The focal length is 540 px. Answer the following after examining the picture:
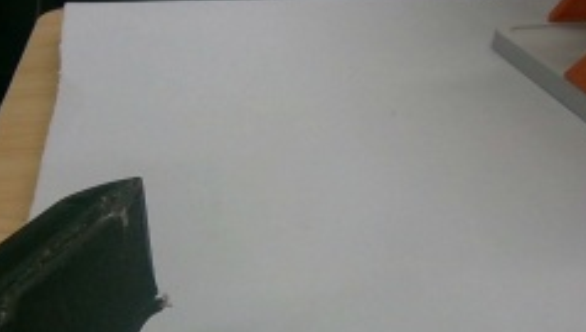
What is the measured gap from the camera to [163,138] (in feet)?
0.799

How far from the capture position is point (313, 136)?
0.245 meters

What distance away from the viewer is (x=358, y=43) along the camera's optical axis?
13.24 inches

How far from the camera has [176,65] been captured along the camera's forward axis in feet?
1.005

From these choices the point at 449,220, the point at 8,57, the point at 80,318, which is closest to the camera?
the point at 80,318

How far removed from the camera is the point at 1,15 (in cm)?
135.9

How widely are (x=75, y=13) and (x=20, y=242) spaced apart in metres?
0.331

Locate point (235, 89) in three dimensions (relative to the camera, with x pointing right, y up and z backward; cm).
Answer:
(-2.9, 3.9, -28.2)

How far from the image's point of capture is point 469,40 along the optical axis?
347mm

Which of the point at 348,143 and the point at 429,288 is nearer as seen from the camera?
the point at 429,288

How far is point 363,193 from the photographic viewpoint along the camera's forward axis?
8.29 inches

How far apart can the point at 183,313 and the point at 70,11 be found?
0.912 feet

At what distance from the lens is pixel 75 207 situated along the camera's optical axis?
0.085 m

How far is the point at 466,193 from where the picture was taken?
0.689 ft

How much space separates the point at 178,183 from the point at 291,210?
4.7 cm

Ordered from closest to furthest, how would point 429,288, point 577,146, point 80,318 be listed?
1. point 80,318
2. point 429,288
3. point 577,146

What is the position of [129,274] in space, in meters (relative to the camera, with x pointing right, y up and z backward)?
(-0.026, -0.017, -0.088)

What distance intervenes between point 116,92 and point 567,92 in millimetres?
232

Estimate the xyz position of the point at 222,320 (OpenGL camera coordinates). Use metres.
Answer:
(-0.020, -0.046, -0.161)

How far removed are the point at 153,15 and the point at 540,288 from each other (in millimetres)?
297

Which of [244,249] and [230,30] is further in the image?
[230,30]

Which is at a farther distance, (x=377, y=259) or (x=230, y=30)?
(x=230, y=30)

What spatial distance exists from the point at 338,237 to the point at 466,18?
26.2cm
